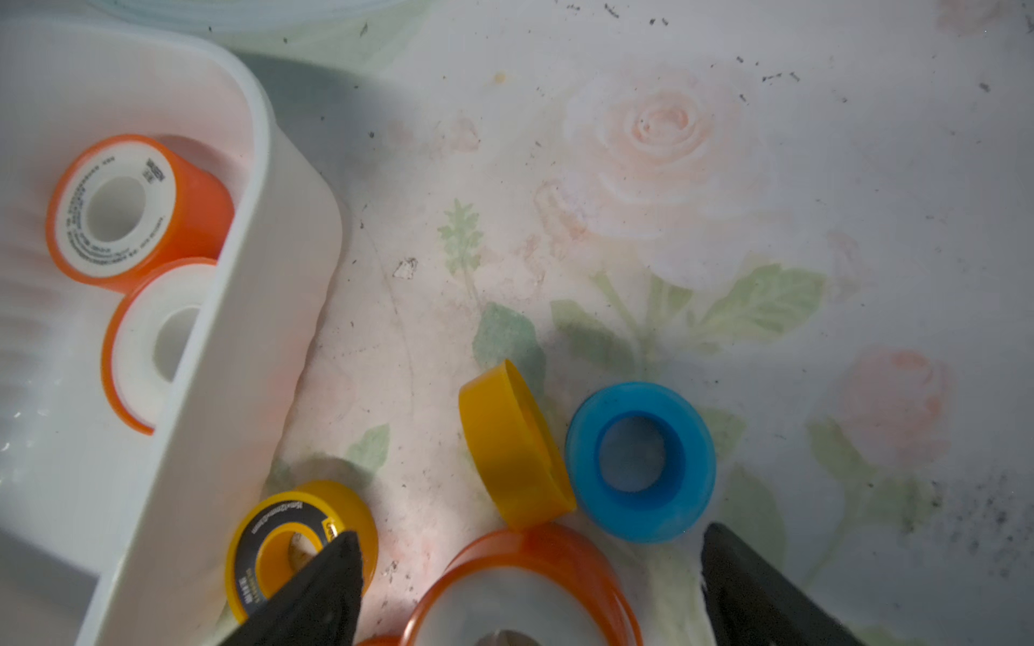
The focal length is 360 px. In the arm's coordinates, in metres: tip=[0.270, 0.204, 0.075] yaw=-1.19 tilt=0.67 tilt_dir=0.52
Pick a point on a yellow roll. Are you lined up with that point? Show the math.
Yellow roll: pixel (515, 451)
Spot straight below the gripper: (531, 517)
Gap right in the image: about -0.004 m
Gap up in the image: about 0.020 m
Image right, in the arm's axes = (cos(yaw), sin(yaw)) = (cos(-1.19), sin(-1.19)) = (0.372, -0.928)
Image up, in the arm's axes = (-sin(yaw), cos(yaw)) = (0.928, 0.372)
Move = gap right * image right + gap up * image up = -0.004 * (0.372, -0.928) + 0.020 * (0.928, 0.372) = (0.017, 0.011) m
Target = tip + move = (0.270, 0.204) + (0.017, 0.011) = (0.287, 0.215) m
Length of the move = sqrt(0.017^2 + 0.011^2) = 0.02025 m
Lined up (within 0.02 m)? 0.02025 >= 0.02, so no
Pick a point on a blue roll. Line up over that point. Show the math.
Blue roll: pixel (651, 514)
Spot straight below the gripper: (531, 517)
Gap right in the image: about 0.043 m
Gap up in the image: about -0.003 m
Image right, in the arm's axes = (cos(yaw), sin(yaw)) = (cos(-1.19), sin(-1.19)) = (0.372, -0.928)
Image up, in the arm's axes = (-sin(yaw), cos(yaw)) = (0.928, 0.372)
Move = gap right * image right + gap up * image up = 0.043 * (0.372, -0.928) + (-0.003) * (0.928, 0.372) = (0.013, -0.041) m
Target = tip + move = (0.270, 0.204) + (0.013, -0.041) = (0.283, 0.163) m
Length of the move = sqrt(0.013^2 + (-0.041)^2) = 0.043 m
Lined up already (within 0.02 m)? 0.043 >= 0.02, so no
